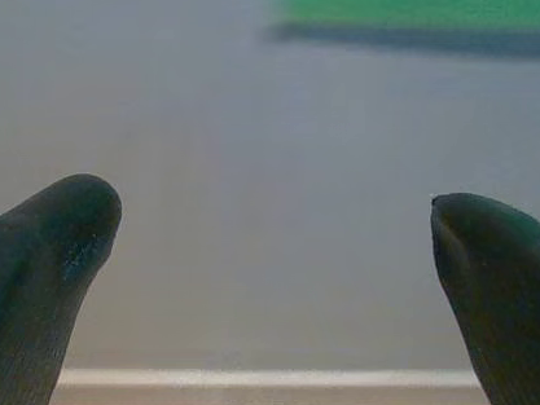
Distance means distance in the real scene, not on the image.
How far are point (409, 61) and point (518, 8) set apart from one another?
0.07 meters

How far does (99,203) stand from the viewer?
0.309 ft

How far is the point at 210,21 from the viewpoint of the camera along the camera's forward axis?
0.970 feet

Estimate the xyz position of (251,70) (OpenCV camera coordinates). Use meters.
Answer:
(-0.011, -0.082, 0.326)

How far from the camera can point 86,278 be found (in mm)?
90

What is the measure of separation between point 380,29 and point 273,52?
2.48 inches

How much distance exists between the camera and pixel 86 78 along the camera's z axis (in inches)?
12.69

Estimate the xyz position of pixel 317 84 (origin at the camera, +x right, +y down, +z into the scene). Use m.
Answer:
(0.031, -0.076, 0.339)

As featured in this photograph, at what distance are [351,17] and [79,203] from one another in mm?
248

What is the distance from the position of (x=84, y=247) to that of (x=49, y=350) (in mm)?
18

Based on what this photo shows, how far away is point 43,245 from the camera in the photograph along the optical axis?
0.238ft

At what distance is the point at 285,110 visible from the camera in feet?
1.17

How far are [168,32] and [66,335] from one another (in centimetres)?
24.8

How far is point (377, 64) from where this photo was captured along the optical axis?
1.083 ft

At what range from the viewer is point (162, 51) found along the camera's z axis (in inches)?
12.21

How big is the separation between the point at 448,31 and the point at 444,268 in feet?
0.82

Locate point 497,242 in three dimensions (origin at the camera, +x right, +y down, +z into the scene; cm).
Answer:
(3.5, 0.6, 8.4)

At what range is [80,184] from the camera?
9.5 centimetres
